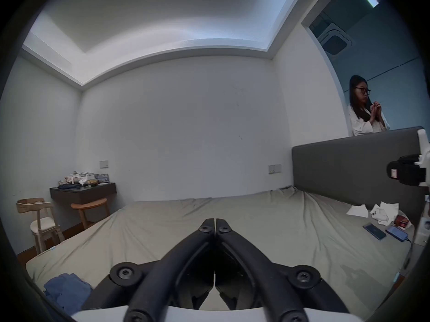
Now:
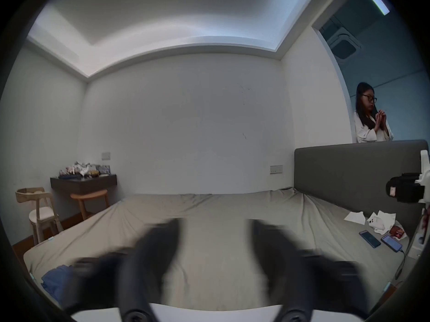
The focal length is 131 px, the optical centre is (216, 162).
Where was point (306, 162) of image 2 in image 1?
[304, 159]
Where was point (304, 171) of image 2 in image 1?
[302, 169]
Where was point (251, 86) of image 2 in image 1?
[245, 87]
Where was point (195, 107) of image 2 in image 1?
[190, 112]
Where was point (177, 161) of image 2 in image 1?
[175, 166]
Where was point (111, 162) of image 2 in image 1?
[109, 170]
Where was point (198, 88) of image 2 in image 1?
[192, 93]
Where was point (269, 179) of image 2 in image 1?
[267, 179]
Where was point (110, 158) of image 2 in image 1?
[109, 166]
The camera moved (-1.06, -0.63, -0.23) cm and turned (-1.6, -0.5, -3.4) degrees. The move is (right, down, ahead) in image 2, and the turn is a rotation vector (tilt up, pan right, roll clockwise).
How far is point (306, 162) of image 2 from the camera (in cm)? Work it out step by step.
Same point in image 1: (304, 159)
Lens distortion: too large to triangulate
Estimated depth ≈ 119.0 cm
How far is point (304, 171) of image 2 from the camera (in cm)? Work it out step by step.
Same point in image 1: (302, 169)
Lens distortion: too large to triangulate
Estimated depth ≈ 123.7 cm
